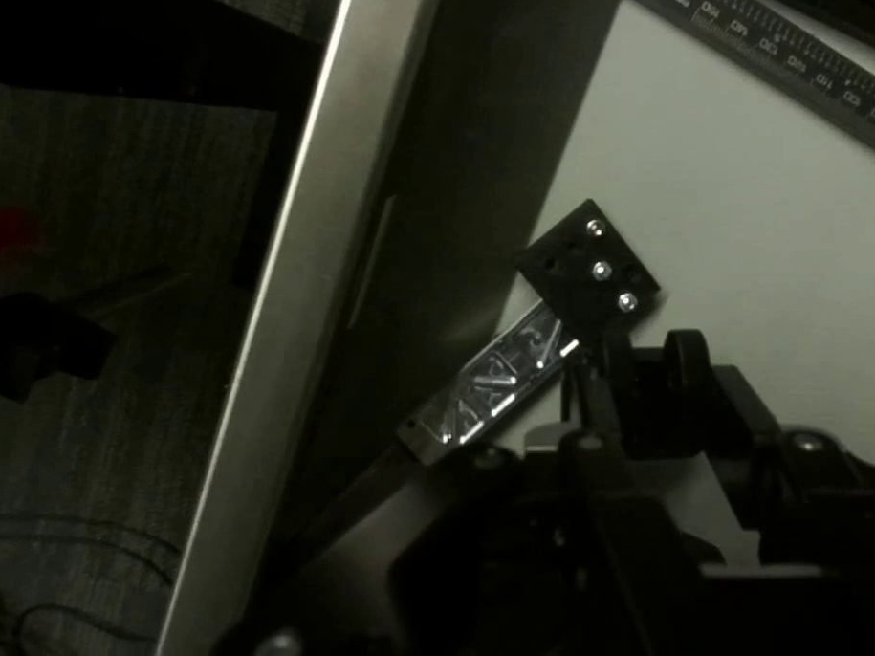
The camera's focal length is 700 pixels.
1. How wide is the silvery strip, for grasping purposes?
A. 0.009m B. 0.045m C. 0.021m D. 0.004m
C. 0.021m
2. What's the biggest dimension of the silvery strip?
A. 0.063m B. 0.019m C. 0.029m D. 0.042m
A. 0.063m
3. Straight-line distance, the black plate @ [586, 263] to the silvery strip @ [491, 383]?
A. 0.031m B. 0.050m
B. 0.050m
